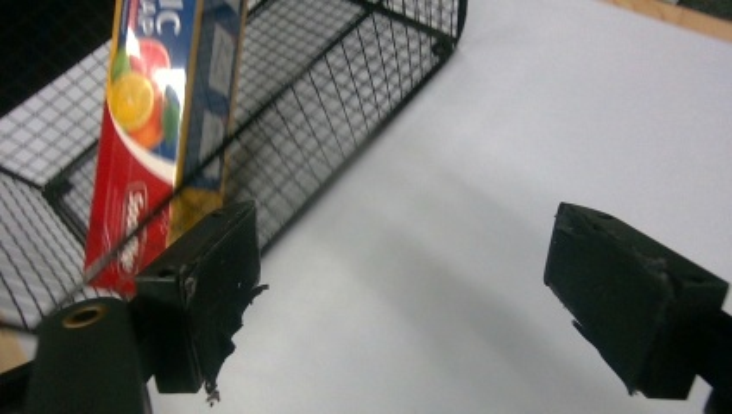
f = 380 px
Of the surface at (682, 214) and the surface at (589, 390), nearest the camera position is the surface at (589, 390).
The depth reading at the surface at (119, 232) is twenty centimetres.
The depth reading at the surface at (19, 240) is thirty centimetres.
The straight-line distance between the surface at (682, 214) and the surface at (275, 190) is twenty-seven centimetres.
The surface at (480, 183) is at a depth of twenty-six centimetres.
